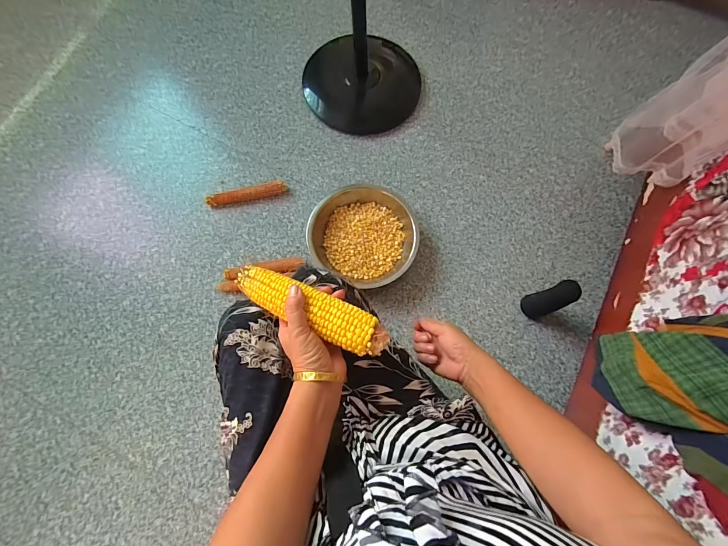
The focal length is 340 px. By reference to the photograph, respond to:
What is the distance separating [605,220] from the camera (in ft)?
3.246

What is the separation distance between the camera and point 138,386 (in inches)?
32.45

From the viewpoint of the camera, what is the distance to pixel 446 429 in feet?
1.262

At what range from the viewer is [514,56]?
1.155 m

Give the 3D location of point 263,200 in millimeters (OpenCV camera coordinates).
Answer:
(-288, -206, 973)

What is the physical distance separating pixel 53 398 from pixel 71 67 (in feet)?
3.428

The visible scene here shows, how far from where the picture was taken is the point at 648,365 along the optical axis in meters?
0.479

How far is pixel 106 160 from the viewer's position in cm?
100.5

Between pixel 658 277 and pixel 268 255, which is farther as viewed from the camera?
pixel 268 255

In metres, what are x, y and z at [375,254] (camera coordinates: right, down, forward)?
(0.032, -0.050, 0.904)

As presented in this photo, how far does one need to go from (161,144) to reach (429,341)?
1009 mm

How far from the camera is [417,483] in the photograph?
0.238 m

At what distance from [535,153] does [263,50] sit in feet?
3.100

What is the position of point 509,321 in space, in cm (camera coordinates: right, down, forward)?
(38.3, 12.6, 89.3)

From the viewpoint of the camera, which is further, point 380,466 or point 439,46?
point 439,46

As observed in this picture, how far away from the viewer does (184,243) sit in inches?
36.77

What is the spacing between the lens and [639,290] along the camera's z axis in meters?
0.654

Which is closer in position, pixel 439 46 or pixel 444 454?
pixel 444 454

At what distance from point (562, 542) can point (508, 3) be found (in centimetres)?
155.4

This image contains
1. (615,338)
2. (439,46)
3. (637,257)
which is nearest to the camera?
(615,338)

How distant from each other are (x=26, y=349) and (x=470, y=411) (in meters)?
1.059

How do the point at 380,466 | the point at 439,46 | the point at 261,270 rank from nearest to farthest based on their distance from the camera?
the point at 380,466, the point at 261,270, the point at 439,46

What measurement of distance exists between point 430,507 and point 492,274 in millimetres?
788
